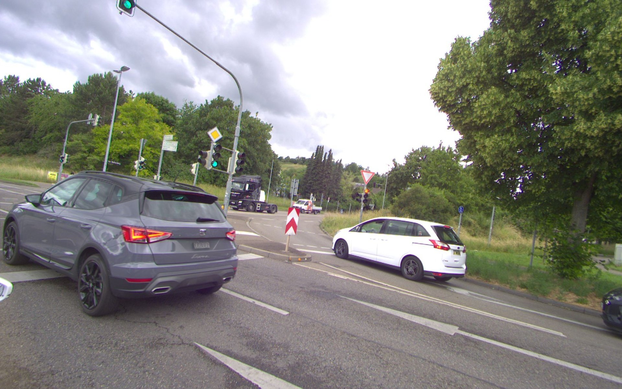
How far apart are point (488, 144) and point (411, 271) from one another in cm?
431

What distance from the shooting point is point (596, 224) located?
1165 centimetres

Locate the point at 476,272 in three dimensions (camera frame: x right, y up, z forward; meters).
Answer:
(5.63, -2.30, 10.96)

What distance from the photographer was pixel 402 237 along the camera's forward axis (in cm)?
910

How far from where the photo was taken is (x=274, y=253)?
8621mm

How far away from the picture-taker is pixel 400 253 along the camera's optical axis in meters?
9.01

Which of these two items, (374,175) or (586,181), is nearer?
(586,181)

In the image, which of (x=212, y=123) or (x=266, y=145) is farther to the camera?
(x=266, y=145)

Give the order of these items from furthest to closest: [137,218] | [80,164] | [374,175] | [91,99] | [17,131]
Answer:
[17,131] → [91,99] → [80,164] → [374,175] → [137,218]

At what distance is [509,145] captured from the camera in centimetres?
936

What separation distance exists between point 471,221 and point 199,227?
2855 cm

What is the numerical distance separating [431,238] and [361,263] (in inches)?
112

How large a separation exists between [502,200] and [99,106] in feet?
204

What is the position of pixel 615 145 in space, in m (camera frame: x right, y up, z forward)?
(6.83, 1.26, 7.20)

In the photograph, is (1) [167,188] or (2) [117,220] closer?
(2) [117,220]

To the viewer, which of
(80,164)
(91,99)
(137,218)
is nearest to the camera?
(137,218)

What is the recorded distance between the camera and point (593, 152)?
774 centimetres

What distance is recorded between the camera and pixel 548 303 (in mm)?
8764

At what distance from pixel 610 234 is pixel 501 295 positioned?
613cm

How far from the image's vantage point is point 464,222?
1116 inches

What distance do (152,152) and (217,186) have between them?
12149mm

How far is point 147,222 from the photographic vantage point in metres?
3.27

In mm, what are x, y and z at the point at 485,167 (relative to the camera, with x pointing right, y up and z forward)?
(6455, 1296, 11914)
